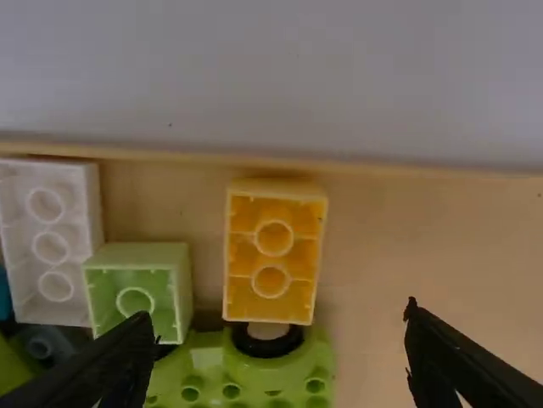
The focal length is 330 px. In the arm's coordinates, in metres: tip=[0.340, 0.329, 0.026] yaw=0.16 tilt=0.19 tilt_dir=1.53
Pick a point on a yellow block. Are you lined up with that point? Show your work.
Yellow block: at (276, 216)
Where the gripper would land: (277, 288)
Error right in the image ≈ 0.000 m
Error up in the image ≈ 0.026 m
Image right, in the arm's axes = (cos(yaw), sin(yaw)) = (cos(0.16), sin(0.16)) = (0.987, 0.159)
Image up, in the arm's axes = (-sin(yaw), cos(yaw)) = (-0.159, 0.987)
Move = error right * image right + error up * image up = 0.000 * (0.987, 0.159) + 0.026 * (-0.159, 0.987) = (-0.004, 0.026) m
Target = tip + move = (0.340, 0.329) + (-0.004, 0.026) = (0.336, 0.355) m
Distance to move = sqrt((-0.004)^2 + 0.026^2) = 0.026 m
Lined up (within 0.02 m)? 0.026 >= 0.02, so no
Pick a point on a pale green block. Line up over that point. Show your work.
Pale green block: at (131, 276)
Where the gripper would land: (277, 288)
Error right in the image ≈ -0.052 m
Error up in the image ≈ 0.003 m
Image right, in the arm's axes = (cos(yaw), sin(yaw)) = (cos(0.16), sin(0.16)) = (0.987, 0.159)
Image up, in the arm's axes = (-sin(yaw), cos(yaw)) = (-0.159, 0.987)
Move = error right * image right + error up * image up = -0.052 * (0.987, 0.159) + 0.003 * (-0.159, 0.987) = (-0.052, -0.005) m
Target = tip + move = (0.340, 0.329) + (-0.052, -0.005) = (0.288, 0.324) m
Distance to move = sqrt((-0.052)^2 + (-0.005)^2) = 0.052 m
Lined up before moving (within 0.02 m)? 0.052 >= 0.02, so no
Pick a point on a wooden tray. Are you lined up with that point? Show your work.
Wooden tray: at (451, 238)
Where the gripper would land: (277, 288)
Error right in the image ≈ 0.073 m
Error up in the image ≈ 0.009 m
Image right, in the arm's axes = (cos(yaw), sin(yaw)) = (cos(0.16), sin(0.16)) = (0.987, 0.159)
Image up, in the arm's axes = (-sin(yaw), cos(yaw)) = (-0.159, 0.987)
Move = error right * image right + error up * image up = 0.073 * (0.987, 0.159) + 0.009 * (-0.159, 0.987) = (0.071, 0.020) m
Target = tip + move = (0.340, 0.329) + (0.071, 0.020) = (0.411, 0.349) m
Distance to move = sqrt(0.071^2 + 0.020^2) = 0.074 m
Lined up (within 0.02 m)? 0.074 >= 0.02, so no
